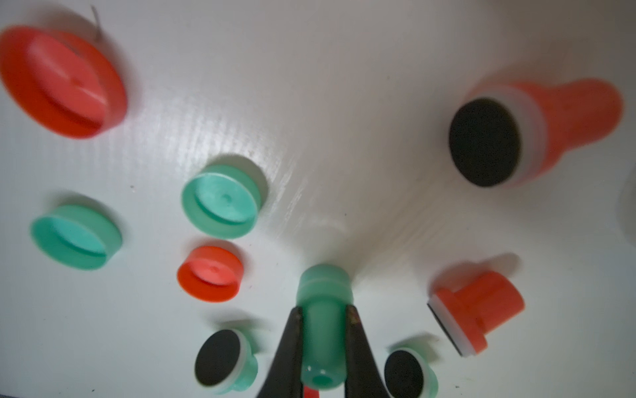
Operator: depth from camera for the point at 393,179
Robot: ~7.8 centimeters
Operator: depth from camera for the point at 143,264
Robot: ~9.3 centimeters
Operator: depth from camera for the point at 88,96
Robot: ~6.0 centimeters
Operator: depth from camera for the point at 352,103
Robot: ~6.5 centimeters
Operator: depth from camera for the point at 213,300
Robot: ~9.9 centimeters
